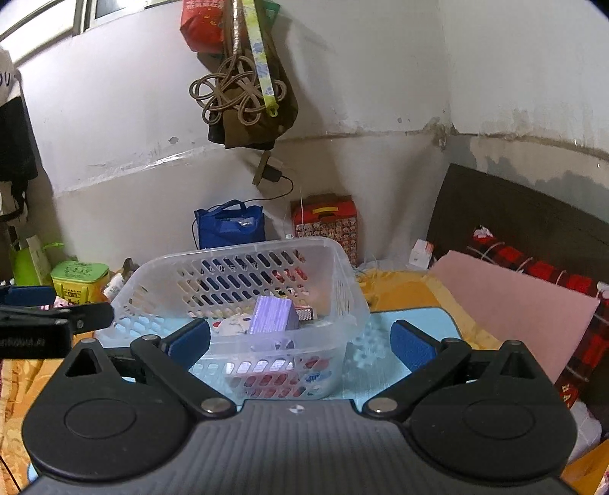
[INFO] the basket near (244,305) distance from lens: 40.5 cm.
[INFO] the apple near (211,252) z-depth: No apple visible.
[INFO] lilac block pixel: (272,315)
[INFO] wall charger position in the image: (272,173)
